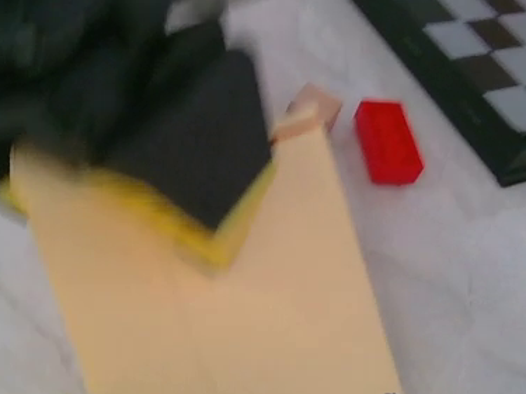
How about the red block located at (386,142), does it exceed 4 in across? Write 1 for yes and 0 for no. 0
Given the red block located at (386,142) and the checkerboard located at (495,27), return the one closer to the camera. Of the red block located at (386,142) and the checkerboard located at (495,27), the shallower in depth is the red block.
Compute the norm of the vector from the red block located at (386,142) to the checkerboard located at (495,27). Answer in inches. The actual distance between the red block located at (386,142) and the checkerboard located at (495,27) is close to 6.8 in.
